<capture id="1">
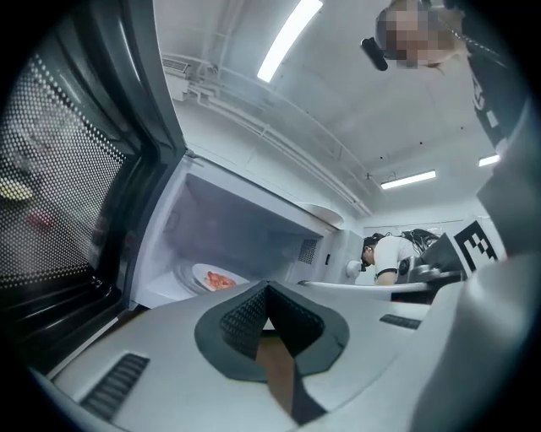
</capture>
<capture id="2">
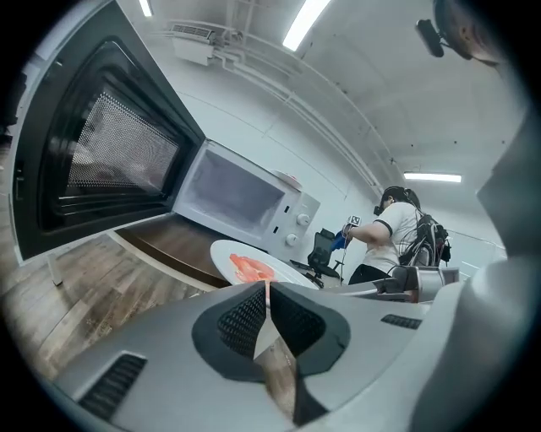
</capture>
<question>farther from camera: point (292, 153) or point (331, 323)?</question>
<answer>Point (292, 153)</answer>
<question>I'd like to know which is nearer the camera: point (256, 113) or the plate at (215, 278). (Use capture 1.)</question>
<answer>The plate at (215, 278)</answer>
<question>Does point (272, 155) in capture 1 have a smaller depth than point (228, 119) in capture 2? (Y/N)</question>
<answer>N</answer>
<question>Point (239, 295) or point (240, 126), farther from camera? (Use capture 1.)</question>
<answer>Point (240, 126)</answer>
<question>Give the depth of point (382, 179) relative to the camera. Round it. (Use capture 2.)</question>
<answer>Approx. 2.8 meters</answer>
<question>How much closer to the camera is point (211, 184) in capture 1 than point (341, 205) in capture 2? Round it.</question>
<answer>2.8 meters</answer>
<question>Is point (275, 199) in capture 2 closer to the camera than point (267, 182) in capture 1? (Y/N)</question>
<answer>Y</answer>
